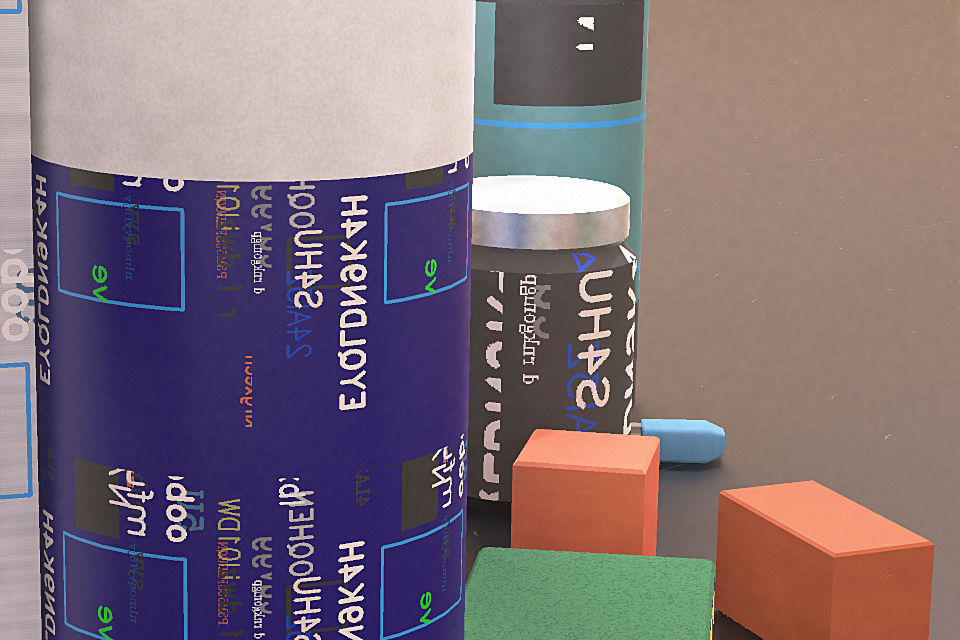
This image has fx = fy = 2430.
- the block seen at 586,493 distance from the jar seen at 545,320: 77 mm
- d(the box seen at 819,567, the point at 566,104): 263 mm
- 3D dist the point at 337,594 to the point at 59,550: 56 mm
- the box seen at 819,567/the point at 337,594 closer to camera: The point at 337,594
- measured depth of the block seen at 586,493: 685 mm
